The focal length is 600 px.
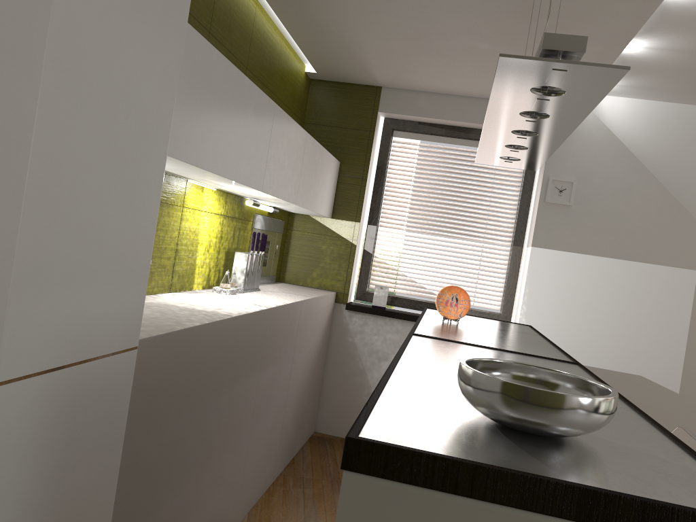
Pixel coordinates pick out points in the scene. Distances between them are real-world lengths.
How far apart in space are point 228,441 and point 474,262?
2.62 m

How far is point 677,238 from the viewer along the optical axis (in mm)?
4085

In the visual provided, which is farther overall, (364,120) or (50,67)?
(364,120)

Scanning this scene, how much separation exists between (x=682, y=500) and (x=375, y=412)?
518 millimetres

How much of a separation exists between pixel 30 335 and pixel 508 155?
7.38 ft

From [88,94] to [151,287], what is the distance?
1.51 metres

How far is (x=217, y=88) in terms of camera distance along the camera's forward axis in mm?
2223

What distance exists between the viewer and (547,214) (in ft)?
13.9

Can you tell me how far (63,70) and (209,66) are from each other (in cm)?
99

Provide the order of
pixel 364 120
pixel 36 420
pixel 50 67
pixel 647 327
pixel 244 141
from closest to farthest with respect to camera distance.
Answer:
pixel 50 67 < pixel 36 420 < pixel 244 141 < pixel 647 327 < pixel 364 120

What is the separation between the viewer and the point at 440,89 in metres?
4.35

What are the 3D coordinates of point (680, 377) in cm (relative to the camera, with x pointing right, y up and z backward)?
(225, -79, -408)

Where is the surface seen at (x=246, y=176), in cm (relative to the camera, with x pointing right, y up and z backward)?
(-45, 37, -267)

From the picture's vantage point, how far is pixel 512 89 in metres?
1.84

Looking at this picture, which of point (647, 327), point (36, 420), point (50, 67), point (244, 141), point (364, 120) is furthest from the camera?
point (364, 120)

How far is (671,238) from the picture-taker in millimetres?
4092

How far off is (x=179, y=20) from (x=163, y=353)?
962mm

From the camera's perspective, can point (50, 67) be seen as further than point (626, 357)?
No

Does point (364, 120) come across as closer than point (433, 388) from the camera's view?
No

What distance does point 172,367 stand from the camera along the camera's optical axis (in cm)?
193

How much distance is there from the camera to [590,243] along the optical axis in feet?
13.7

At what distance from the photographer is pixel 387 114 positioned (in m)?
4.58

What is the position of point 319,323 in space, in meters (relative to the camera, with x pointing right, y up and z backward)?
(-0.19, -0.43, -4.15)
